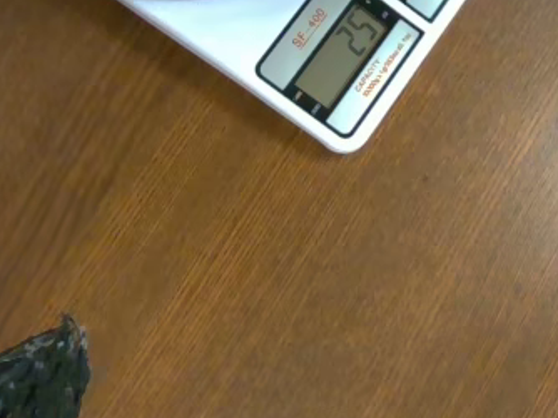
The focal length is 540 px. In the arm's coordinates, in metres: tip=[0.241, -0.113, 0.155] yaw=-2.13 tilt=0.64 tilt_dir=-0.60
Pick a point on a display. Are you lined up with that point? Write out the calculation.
Display: pixel (356, 37)
Where the gripper would land if lowered straight down: (336, 305)
Gap right in the image ≈ 0.009 m
Gap up in the image ≈ 0.128 m
Image right, in the arm's axes = (cos(yaw), sin(yaw)) = (cos(-2.13), sin(-2.13)) = (-0.531, -0.848)
Image up, in the arm's axes = (-sin(yaw), cos(yaw)) = (0.848, -0.531)
Move = gap right × image right + gap up × image up = 0.009 × (-0.531, -0.848) + 0.128 × (0.848, -0.531) = (0.104, -0.076) m
Goal = tip + move = (0.241, -0.113) + (0.104, -0.076) = (0.345, -0.189) m
Length of the move = √(0.104² + (-0.076)²) = 0.129 m
Lined up (within 0.02 m)? 0.129 ≥ 0.02, so no
